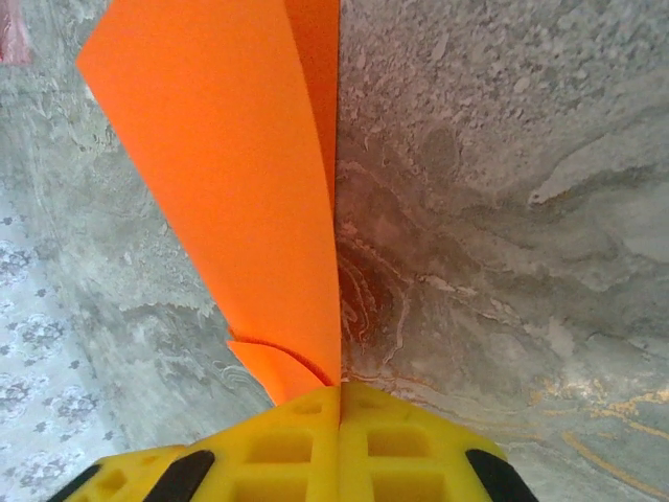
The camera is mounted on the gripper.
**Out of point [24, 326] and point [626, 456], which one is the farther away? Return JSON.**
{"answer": "point [24, 326]"}

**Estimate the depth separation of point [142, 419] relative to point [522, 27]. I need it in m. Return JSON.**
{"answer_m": 0.370}

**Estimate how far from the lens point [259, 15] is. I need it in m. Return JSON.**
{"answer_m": 0.110}

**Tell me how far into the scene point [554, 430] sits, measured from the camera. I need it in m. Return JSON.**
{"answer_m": 0.103}

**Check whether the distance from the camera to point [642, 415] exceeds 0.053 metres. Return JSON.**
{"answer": true}

